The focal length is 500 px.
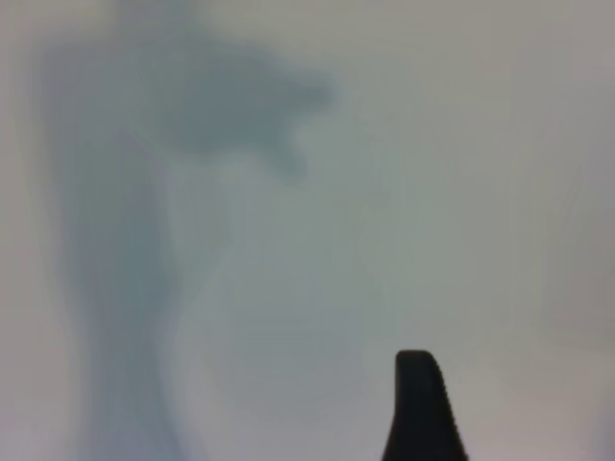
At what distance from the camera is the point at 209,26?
399 mm

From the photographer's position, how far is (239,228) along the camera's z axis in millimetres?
399

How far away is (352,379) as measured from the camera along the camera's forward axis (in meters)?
0.397

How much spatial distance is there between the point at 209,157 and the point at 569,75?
294 millimetres

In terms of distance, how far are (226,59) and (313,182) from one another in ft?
0.398

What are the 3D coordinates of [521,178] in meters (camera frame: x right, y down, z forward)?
(0.166, -0.032, 0.398)

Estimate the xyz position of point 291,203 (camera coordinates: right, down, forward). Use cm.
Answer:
(-1.8, -1.2, 39.9)

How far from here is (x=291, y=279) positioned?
0.398m

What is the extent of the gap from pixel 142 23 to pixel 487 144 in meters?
0.292

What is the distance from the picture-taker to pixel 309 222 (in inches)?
15.69

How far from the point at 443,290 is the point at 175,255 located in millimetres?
216

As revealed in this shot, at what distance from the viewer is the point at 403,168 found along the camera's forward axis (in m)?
0.398

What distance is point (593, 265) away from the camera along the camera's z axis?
1.304ft

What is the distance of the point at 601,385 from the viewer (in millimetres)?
396

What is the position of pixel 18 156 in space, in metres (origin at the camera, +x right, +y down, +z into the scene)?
(-0.235, -0.049, 0.400)

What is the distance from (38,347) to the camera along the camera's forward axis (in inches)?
15.68

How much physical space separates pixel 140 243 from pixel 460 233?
256 mm

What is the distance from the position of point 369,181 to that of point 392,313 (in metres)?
0.108
